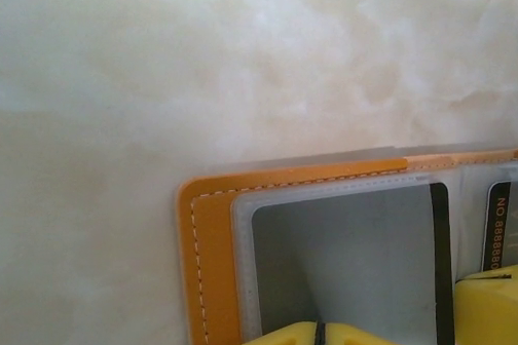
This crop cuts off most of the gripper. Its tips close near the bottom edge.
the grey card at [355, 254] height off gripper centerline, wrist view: Up by 1.5 centimeters
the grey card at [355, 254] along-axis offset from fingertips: 1.4 centimeters
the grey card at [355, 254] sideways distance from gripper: Right by 0.8 centimeters
